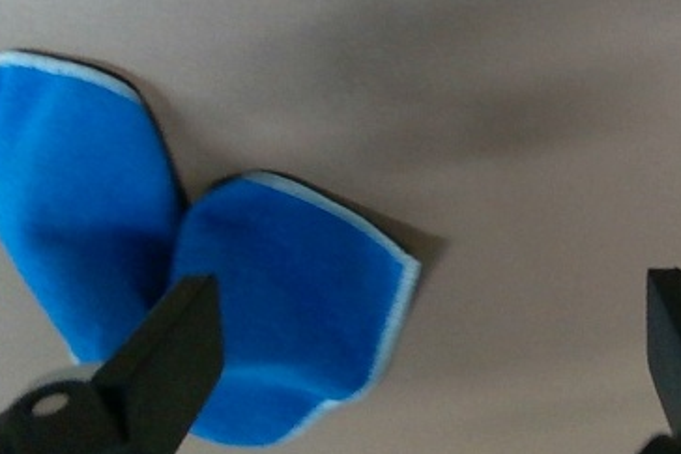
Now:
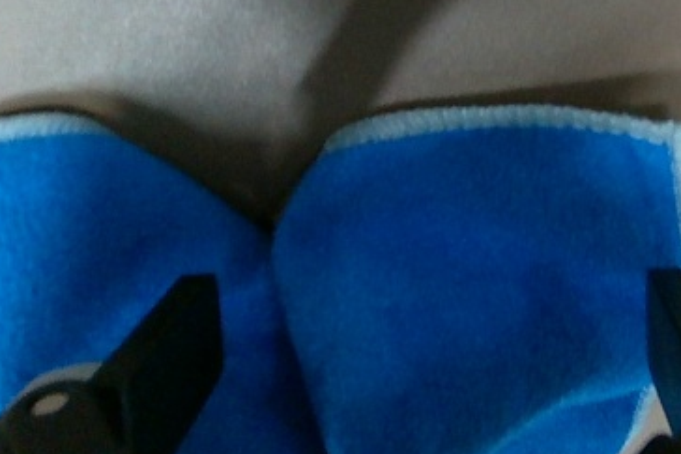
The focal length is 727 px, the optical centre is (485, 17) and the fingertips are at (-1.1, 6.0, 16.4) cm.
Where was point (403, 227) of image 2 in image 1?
[258, 236]
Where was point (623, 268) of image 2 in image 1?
[349, 322]
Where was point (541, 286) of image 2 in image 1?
[305, 303]
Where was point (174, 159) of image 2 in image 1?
[164, 141]
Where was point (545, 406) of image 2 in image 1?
[273, 361]
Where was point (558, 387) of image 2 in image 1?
[282, 356]
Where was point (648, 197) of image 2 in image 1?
[380, 289]
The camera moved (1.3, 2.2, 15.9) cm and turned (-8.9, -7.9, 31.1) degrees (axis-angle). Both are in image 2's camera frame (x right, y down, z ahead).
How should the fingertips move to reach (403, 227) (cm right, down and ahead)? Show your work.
In image 1: (258, 236)
Lens distortion: small
Without the rotation = (258, 236) rotated by (8.9, 7.9, -31.1) degrees = (473, 173)
Parallax in x = 473 - 403 = 70 px
Pixels from centre = 473 - 485 = -12 px
Depth = (focal length × move right - pixels from centre × move ahead) / parallax = (727 × 1.3 - (-12) × 15.9) / 70 = (945.1 - (-190.8)) / 70 = 1135.9 / 70 = 16.2 cm
Right of the camera = (x - centre x) × depth / focal length = (403 - 485) × 16.2 / 727 = -1.8 cm
Down from the camera = (y - centre y) × depth / focal length = (227 - 17) × 16.2 / 727 = 4.7 cm
From the fingertips = (right, down, depth) - fingertips = (-1.8, 4.7, 16.2) - (-1.1, 6.0, 16.4) = (-0.7, -1.3, -0.2) cm
Between the fingers? maybe
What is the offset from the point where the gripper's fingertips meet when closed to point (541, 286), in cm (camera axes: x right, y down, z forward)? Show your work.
In image 1: (305, 303)
Lens distortion: small
Without the rotation = (305, 303) rotated by (8.9, 7.9, -31.1) degrees = (543, 204)
Parallax in y = 204 - 286 = -82 px
Pixels from centre = 204 - 17 = 187 px
Depth = (focal length × move down - pixels from centre × move ahead) / parallax = (727 × 2.2 - 187 × 15.9) / (-82) = (1599.4 - 2973.3) / (-82) = -1373.9 / (-82) = 16.8 cm
Right of the camera = (x - centre x) × depth / focal length = (541 - 485) × 16.8 / 727 = 1.3 cm
Down from the camera = (y - centre y) × depth / focal length = (286 - 17) × 16.8 / 727 = 6.2 cm
From the fingertips = (right, down, depth) - fingertips = (1.3, 6.2, 16.8) - (-1.1, 6.0, 16.4) = (2.4, 0.2, 0.4) cm
Between the fingers? maybe
